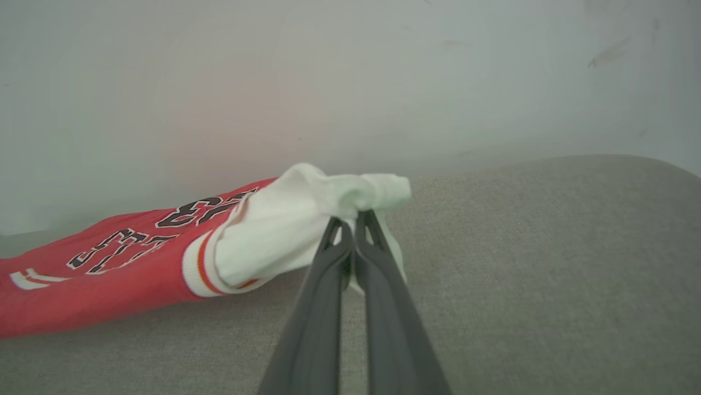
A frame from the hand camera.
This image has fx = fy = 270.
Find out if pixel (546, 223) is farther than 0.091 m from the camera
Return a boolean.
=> true
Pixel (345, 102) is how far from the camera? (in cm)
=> 38.1
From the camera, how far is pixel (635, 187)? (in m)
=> 0.224
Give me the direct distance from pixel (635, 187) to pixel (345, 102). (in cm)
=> 32.7
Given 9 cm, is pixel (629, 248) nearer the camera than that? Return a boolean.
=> false
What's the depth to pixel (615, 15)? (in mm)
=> 299
